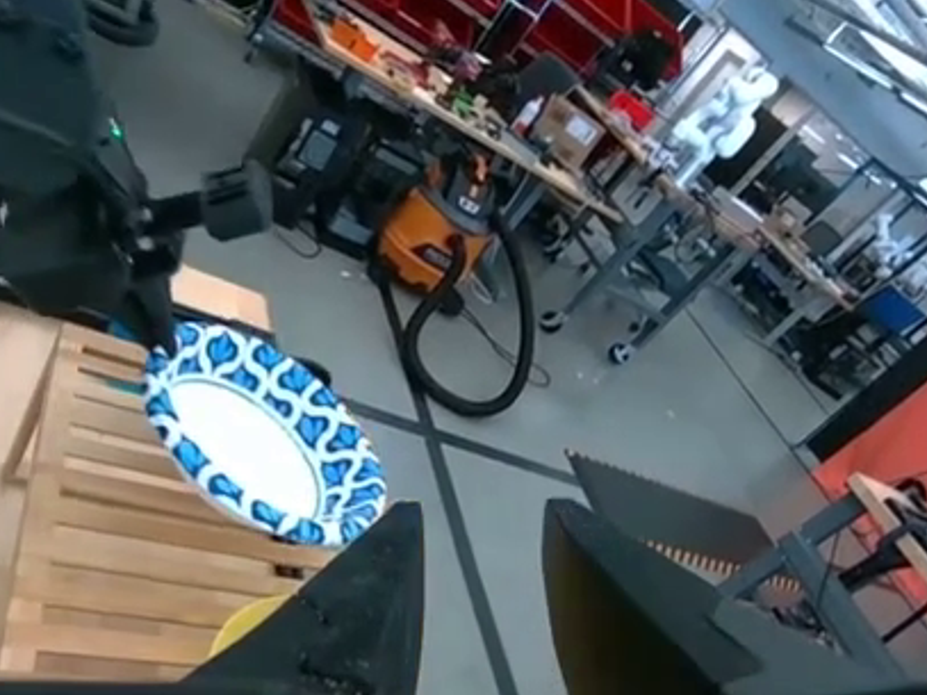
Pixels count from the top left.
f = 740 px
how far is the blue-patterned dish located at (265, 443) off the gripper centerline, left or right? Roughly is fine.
4in to the left
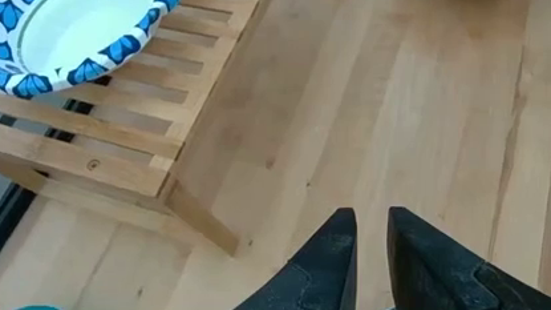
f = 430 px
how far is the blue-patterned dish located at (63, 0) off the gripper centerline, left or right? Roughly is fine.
10in to the left
